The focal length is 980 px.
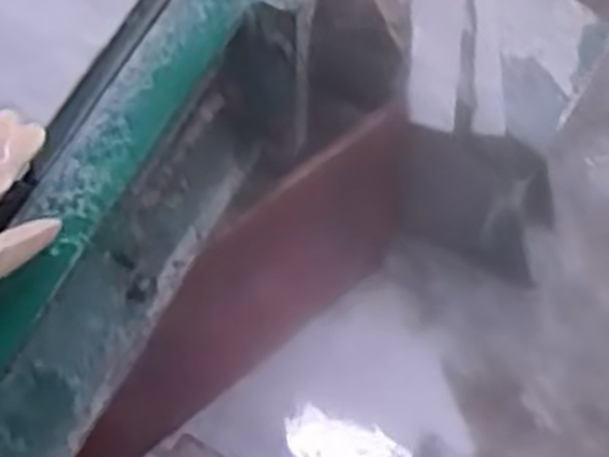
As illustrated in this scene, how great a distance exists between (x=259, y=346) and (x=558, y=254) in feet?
1.721

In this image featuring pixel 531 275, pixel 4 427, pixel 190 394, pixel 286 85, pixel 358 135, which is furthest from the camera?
pixel 531 275

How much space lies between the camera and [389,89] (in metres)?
1.255

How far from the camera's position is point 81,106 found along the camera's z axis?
0.776 meters

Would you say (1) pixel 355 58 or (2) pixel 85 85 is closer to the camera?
(2) pixel 85 85

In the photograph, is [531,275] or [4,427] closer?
[4,427]

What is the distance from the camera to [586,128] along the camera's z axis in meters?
1.592

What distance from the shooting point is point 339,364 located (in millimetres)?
1437

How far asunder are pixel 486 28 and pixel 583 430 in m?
0.589

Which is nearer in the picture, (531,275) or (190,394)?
(190,394)

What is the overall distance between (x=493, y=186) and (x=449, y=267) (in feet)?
0.761

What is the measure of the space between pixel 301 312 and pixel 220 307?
6.28 inches

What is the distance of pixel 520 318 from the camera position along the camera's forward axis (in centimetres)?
146.6

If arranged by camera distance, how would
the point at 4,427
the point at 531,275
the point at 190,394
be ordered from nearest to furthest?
the point at 4,427
the point at 190,394
the point at 531,275

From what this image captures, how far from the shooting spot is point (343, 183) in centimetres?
117.9

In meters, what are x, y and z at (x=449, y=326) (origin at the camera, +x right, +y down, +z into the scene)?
(0.220, 0.149, 1.469)

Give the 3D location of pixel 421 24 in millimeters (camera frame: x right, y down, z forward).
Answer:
(151, -264, 1271)

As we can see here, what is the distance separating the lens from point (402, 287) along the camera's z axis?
1.487m

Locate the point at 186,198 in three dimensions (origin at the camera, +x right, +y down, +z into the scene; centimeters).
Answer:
(-11.5, -2.9, 96.8)

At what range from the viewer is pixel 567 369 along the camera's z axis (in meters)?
1.432

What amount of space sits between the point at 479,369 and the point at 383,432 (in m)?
0.176

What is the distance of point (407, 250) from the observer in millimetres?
1507

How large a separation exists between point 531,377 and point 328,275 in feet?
1.232
